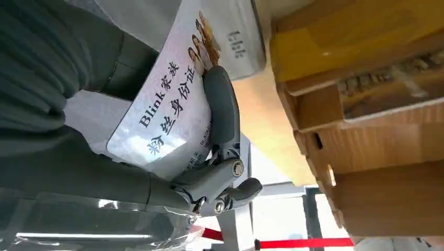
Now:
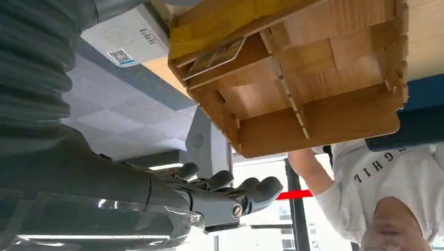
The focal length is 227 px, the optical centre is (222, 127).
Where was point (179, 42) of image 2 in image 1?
[295, 54]
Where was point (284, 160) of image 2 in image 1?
[303, 197]
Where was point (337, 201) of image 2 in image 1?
out of view
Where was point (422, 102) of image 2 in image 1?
out of view
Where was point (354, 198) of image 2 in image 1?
out of view
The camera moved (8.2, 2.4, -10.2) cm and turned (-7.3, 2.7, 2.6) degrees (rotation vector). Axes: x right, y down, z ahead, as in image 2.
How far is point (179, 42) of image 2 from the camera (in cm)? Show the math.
In image 1: (295, 54)
Lens distortion: small
With the camera's turn undone = (295, 54) rotated by (7.3, -2.7, -2.6) degrees = (283, 19)
Disparity in x = 283 - 179 = 104 px
Pixels from centre = 283 - 222 = 61 px
Depth = (focal length * move right - pixels from centre * move ahead) / disparity = (227 * 8.2 - 61 * (-10.2)) / 104 = (1861.4 - (-622.2)) / 104 = 2483.6 / 104 = 23.9 cm
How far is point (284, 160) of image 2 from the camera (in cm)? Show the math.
In image 1: (303, 197)
Lens distortion: small
With the camera's turn undone = (303, 197) rotated by (7.3, -2.7, -2.6) degrees = (291, 162)
Disparity in x = 291 - 284 = 7 px, too small to triangulate
Depth by eye ≈ 352.8 cm
